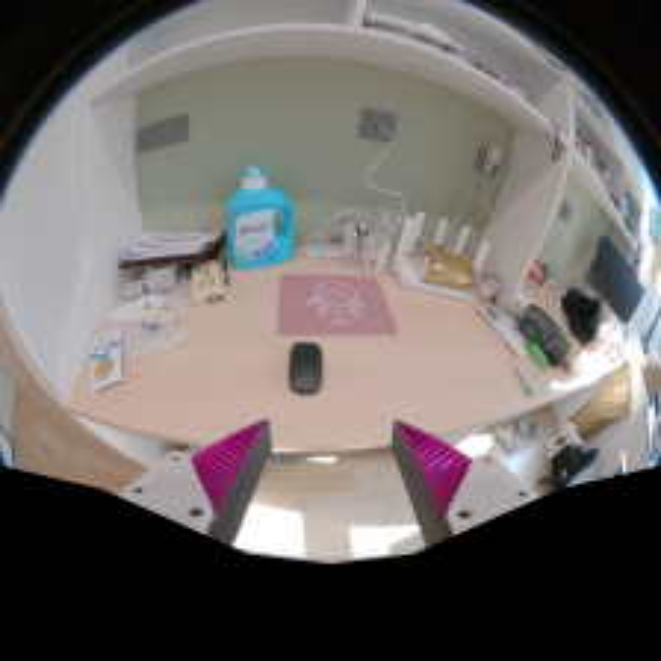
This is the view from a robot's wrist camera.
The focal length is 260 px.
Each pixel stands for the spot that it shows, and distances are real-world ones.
line length the spot at pixel (450, 464) to the spot at pixel (358, 119): 29 inches
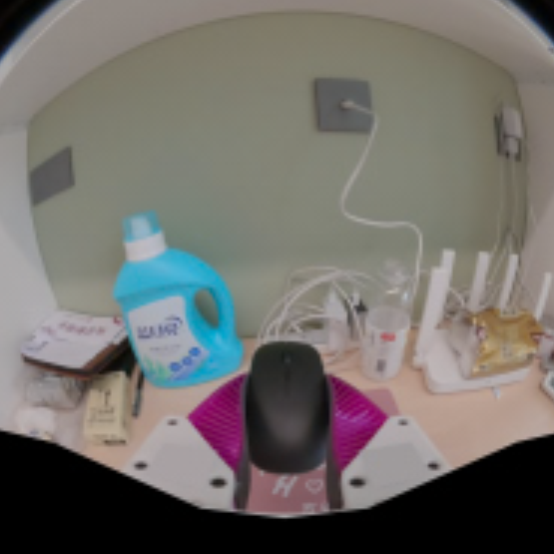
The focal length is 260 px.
line length the spot at pixel (187, 402) to the spot at pixel (297, 61): 22 inches
